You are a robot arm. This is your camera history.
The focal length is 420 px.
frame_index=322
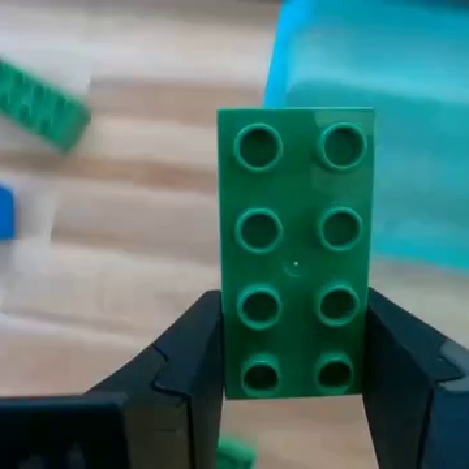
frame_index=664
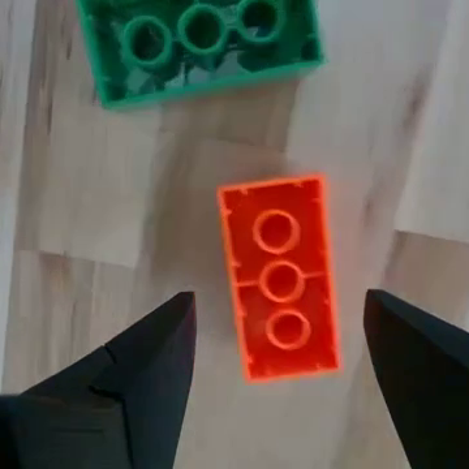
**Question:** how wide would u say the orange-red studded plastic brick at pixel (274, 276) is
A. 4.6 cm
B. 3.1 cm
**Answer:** B

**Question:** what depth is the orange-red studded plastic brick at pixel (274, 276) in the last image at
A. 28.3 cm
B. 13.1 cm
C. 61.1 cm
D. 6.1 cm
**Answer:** B

